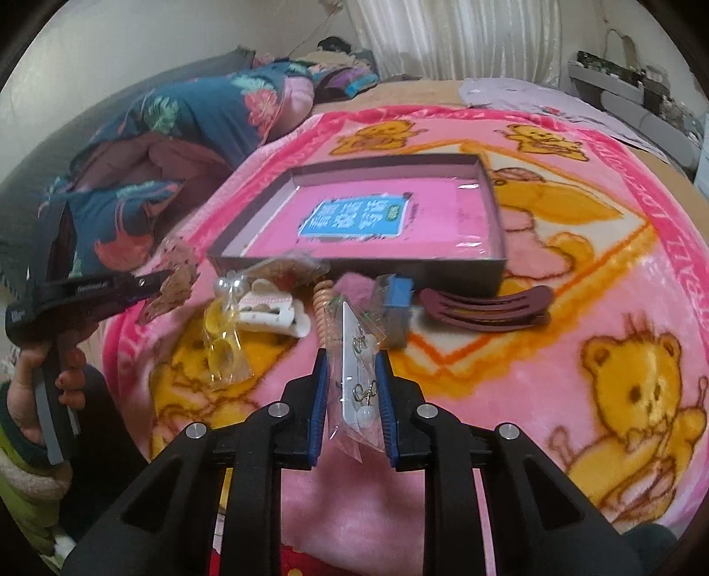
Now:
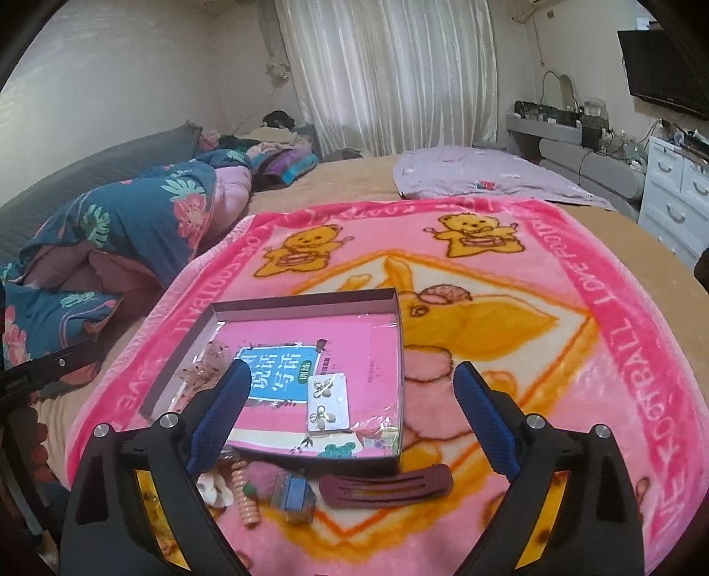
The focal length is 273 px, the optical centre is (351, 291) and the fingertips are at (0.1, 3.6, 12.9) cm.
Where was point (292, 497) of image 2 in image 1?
[398, 294]
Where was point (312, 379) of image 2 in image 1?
[401, 218]
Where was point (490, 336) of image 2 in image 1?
[565, 208]
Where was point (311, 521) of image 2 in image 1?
[405, 346]
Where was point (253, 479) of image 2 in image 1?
[345, 289]
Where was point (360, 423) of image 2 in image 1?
[455, 252]
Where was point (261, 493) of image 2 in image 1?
[354, 302]
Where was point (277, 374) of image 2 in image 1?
[363, 215]
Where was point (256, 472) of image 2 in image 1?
[349, 281]
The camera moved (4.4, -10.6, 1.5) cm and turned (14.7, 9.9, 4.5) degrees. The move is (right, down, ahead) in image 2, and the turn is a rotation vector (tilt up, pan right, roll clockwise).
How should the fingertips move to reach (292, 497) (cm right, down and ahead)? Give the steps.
Match in image 1: (398, 294)
Lens distortion: too large to triangulate
Estimated depth ≈ 15.4 cm
Right of the camera ≈ -4.3 cm
Down from the camera ≈ 15.1 cm
Offset = (right, down, depth) - fingertips = (-4.3, 15.1, 15.4) - (0.1, 3.6, 12.9) = (-4.4, 11.5, 2.5) cm
Between the fingers? no
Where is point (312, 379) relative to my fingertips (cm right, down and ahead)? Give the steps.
Match in image 1: (401, 218)
Lens distortion: too large to triangulate
Estimated depth ≈ 27.8 cm
Right of the camera ≈ -4.2 cm
Down from the camera ≈ 9.5 cm
Offset = (right, down, depth) - fingertips = (-4.2, 9.5, 27.8) - (0.1, 3.6, 12.9) = (-4.3, 5.9, 14.9) cm
Between the fingers? no
